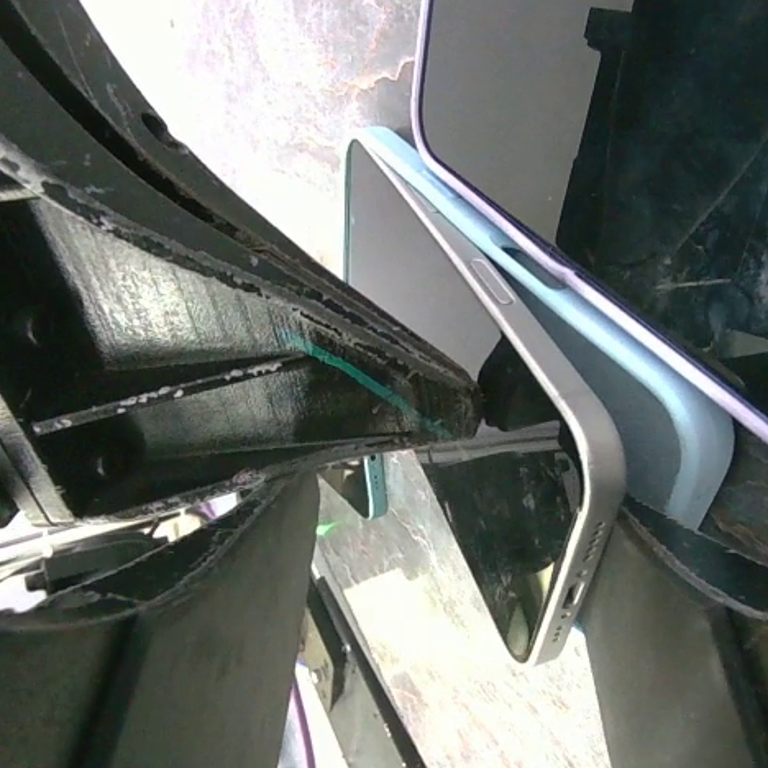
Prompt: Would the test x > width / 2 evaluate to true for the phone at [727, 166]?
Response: Yes.

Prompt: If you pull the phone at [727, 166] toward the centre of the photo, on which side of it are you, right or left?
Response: Left.

